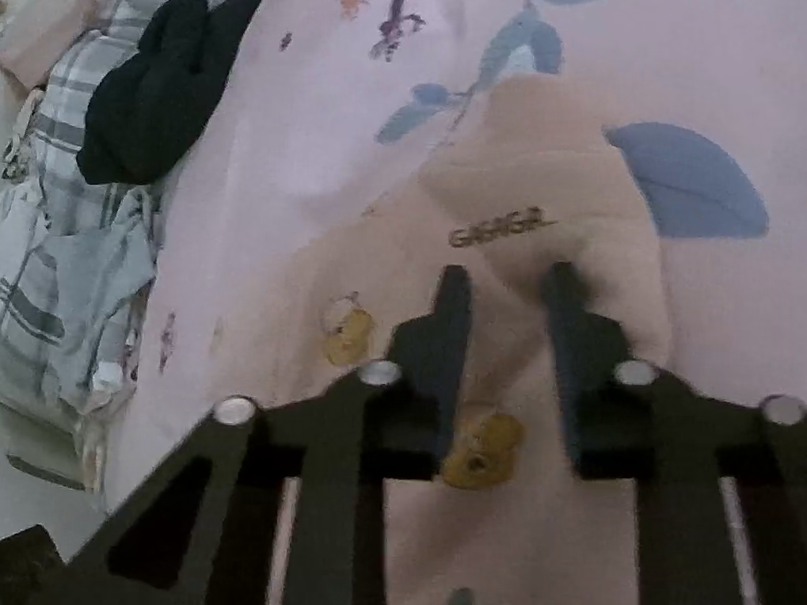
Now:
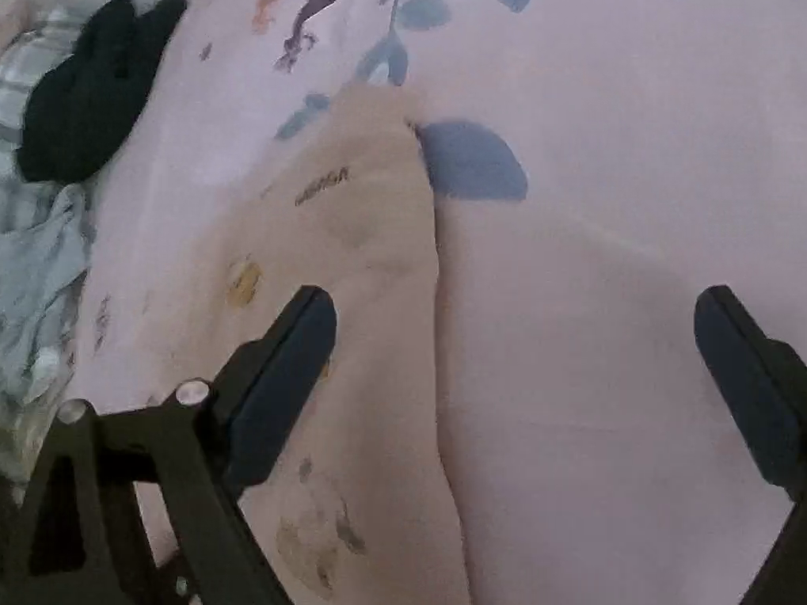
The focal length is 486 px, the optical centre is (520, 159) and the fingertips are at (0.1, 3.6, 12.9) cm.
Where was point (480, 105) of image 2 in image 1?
[682, 102]
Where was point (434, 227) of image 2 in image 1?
[661, 280]
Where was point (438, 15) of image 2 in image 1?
out of view
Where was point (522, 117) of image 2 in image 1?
[747, 123]
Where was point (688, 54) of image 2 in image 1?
out of view
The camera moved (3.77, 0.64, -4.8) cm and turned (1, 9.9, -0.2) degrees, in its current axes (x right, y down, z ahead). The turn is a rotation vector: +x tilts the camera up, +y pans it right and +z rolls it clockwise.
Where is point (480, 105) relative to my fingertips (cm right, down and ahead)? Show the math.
Match in image 1: (682, 102)
Lens distortion: small
With the camera's turn undone = (682, 102) rotated by (-1, -9.9, 0.2) degrees = (593, 113)
Shift in x = 593 - 480 = 113 px
Pixels from centre = 593 - 520 = 73 px
Depth = (focal length * move right - pixels from centre * move ahead) / shift = (486 * 3.77 - 73 * (-4.8)) / 113 = (1832.22 - (-350.4)) / 113 = 2182.62 / 113 = 19.3 cm
Right of the camera = (x - centre x) * depth / focal length = (480 - 520) * 19.3 / 486 = -1.6 cm
Down from the camera = (y - centre y) * depth / focal length = (105 - 159) * 19.3 / 486 = -2.1 cm
Offset = (right, down, depth) - fingertips = (-1.6, -2.1, 19.3) - (0.1, 3.6, 12.9) = (-1.7, -5.7, 6.4) cm
Between the fingers? no
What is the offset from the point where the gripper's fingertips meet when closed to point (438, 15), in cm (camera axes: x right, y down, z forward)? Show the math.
Match in image 1: out of view, so can't triangulate
Depth by eye: about 23.5 cm
Right of the camera: about -4.1 cm
Down from the camera: about -7.2 cm
Offset = (right, down, depth) - fingertips = (-4.1, -7.2, 23.5) - (0.1, 3.6, 12.9) = (-4.2, -10.8, 10.6) cm
Between the fingers? no
